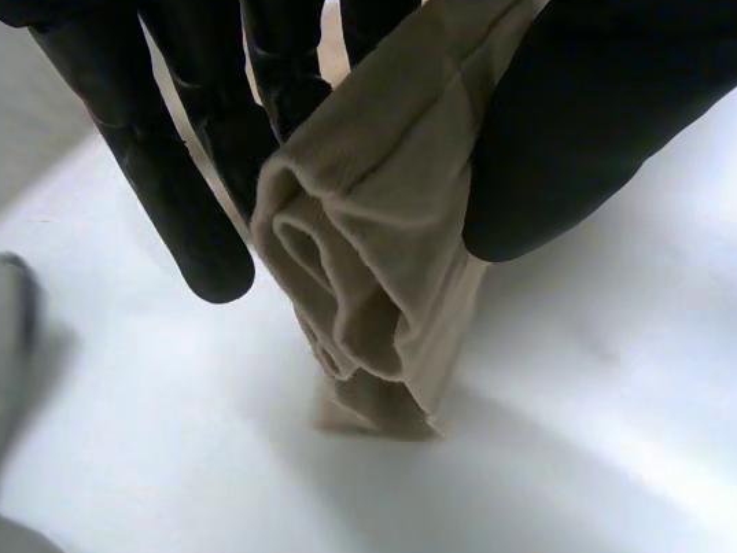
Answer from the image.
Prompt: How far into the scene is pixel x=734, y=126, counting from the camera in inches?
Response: approx. 10.4 inches

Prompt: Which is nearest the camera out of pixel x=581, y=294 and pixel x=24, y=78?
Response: pixel x=581, y=294

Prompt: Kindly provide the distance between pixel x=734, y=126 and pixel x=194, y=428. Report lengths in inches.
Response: approx. 12.1 inches

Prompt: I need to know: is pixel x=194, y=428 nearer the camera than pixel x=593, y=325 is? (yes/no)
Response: no

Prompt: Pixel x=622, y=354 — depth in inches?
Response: approx. 8.8 inches

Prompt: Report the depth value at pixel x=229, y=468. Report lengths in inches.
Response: approx. 9.8 inches

